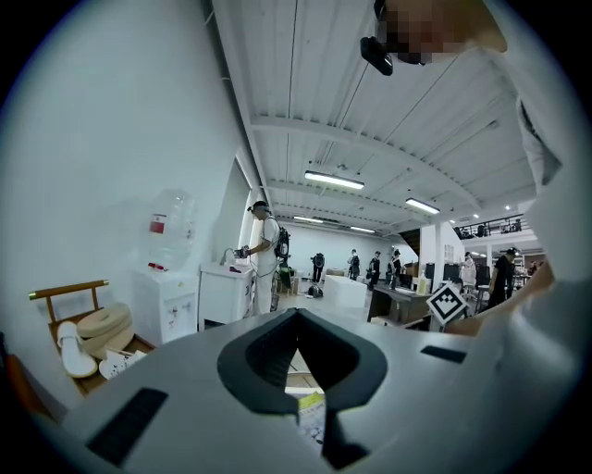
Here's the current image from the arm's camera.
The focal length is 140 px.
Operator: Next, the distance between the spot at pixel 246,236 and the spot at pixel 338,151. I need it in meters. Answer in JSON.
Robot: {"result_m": 2.92}
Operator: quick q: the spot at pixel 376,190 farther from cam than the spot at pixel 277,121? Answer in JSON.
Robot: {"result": true}
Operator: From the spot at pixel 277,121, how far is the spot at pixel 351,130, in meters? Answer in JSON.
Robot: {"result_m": 1.08}
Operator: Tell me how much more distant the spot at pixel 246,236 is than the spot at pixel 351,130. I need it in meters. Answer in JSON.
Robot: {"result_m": 1.94}
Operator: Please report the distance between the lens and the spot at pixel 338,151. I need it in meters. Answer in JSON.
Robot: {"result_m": 2.19}
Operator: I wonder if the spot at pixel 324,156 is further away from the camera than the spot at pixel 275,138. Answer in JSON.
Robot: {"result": true}
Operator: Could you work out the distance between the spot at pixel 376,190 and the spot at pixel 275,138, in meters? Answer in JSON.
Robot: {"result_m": 2.74}
